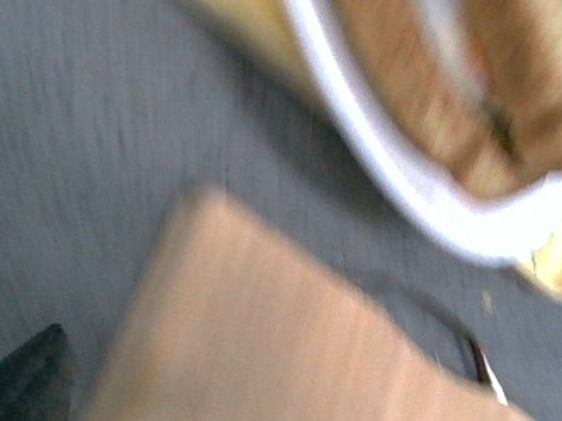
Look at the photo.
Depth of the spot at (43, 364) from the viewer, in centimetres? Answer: about 8.9 cm
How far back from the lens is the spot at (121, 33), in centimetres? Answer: about 17.7 cm
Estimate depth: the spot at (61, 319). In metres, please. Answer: about 0.153 m
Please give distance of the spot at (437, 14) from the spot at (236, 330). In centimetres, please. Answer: about 9.6 cm
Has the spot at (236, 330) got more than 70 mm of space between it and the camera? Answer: yep
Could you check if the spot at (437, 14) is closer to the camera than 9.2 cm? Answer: nope
